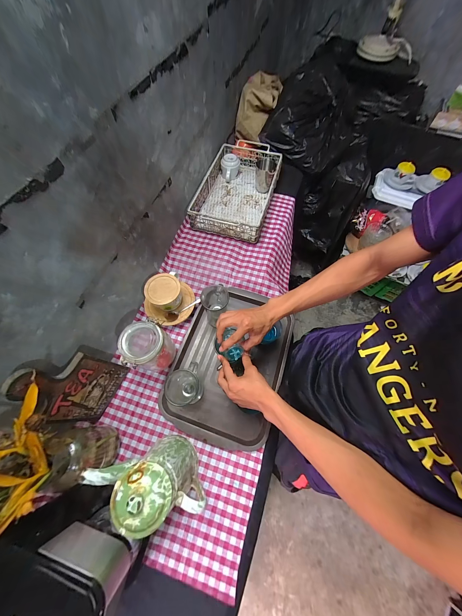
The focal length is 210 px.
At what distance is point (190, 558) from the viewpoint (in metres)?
0.437

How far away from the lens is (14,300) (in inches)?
12.31

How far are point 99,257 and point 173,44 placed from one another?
475mm

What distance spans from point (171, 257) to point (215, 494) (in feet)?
2.205

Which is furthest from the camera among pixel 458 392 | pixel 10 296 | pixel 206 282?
pixel 206 282

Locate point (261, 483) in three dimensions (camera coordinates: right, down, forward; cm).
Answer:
(7.2, 41.8, 49.2)

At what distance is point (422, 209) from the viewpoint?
0.963 ft

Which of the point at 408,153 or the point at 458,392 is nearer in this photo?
the point at 458,392

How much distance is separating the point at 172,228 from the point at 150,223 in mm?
134

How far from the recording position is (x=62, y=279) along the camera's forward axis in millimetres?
375

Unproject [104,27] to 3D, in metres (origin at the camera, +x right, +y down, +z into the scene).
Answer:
(-0.190, -0.423, 0.311)

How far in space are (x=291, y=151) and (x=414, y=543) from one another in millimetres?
1068

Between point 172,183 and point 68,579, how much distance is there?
786 mm

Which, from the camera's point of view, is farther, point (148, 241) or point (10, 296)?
point (148, 241)

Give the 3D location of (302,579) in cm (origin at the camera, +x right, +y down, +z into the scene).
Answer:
(30.5, 115.5, 87.8)

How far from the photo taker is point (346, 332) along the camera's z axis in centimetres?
41.4

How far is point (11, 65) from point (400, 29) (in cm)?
165.2

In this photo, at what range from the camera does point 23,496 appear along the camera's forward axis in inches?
11.67

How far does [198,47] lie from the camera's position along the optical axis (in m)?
0.499

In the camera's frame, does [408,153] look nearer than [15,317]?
No

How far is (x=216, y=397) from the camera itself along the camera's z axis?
0.574 m

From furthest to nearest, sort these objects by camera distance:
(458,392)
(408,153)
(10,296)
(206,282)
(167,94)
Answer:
1. (408,153)
2. (206,282)
3. (167,94)
4. (10,296)
5. (458,392)

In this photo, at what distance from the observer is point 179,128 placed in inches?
21.79
